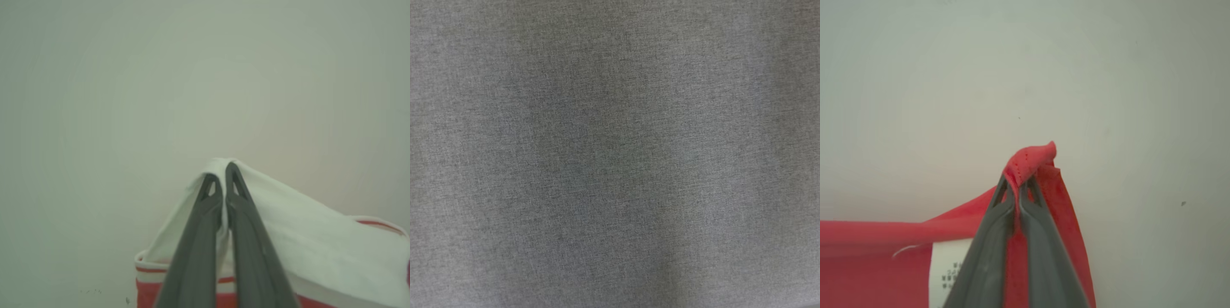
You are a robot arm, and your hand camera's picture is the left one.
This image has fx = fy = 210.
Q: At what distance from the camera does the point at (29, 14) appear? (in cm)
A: Approximately 19.9 centimeters.
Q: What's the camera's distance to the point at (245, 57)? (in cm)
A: Approximately 22.9 centimeters.
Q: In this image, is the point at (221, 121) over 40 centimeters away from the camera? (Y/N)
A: N.
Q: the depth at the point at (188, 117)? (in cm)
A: Approximately 21.0 centimeters.
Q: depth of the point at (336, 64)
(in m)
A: Approximately 0.296 meters.
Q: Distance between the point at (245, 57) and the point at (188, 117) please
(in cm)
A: Approximately 9.7 centimeters.
